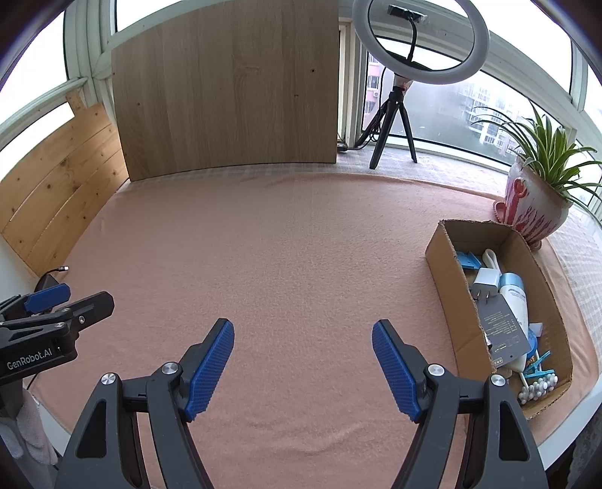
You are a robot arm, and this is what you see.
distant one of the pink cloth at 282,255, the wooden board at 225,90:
The wooden board
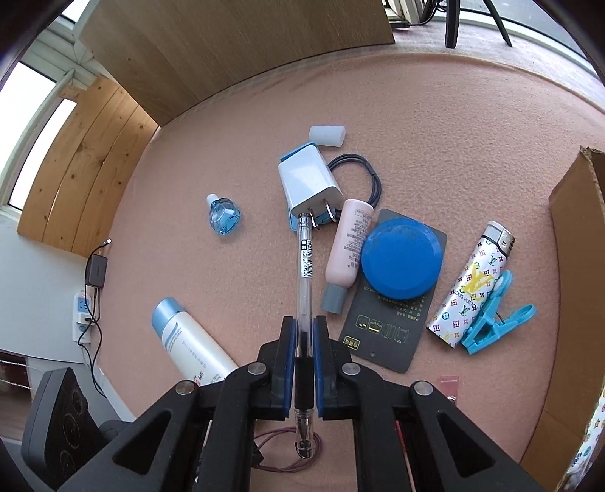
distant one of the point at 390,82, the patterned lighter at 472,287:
The point at 390,82
